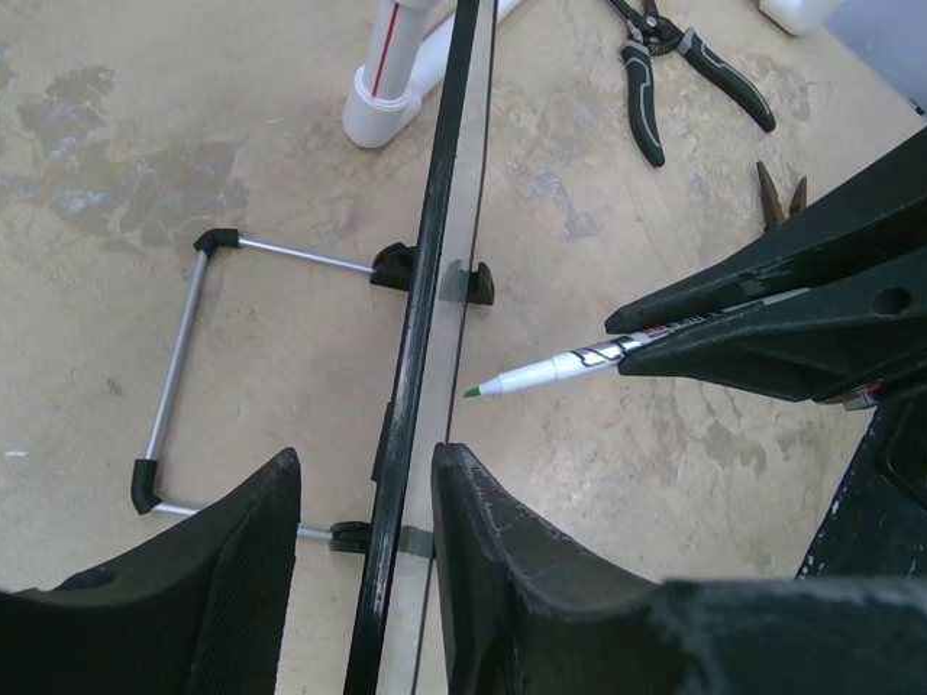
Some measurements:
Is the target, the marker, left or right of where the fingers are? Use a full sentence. Relative to the end effector, the marker falls on the right.
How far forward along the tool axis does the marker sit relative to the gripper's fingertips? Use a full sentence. The forward offset of the marker from the gripper's fingertips along the tool axis is 6.8 centimetres.
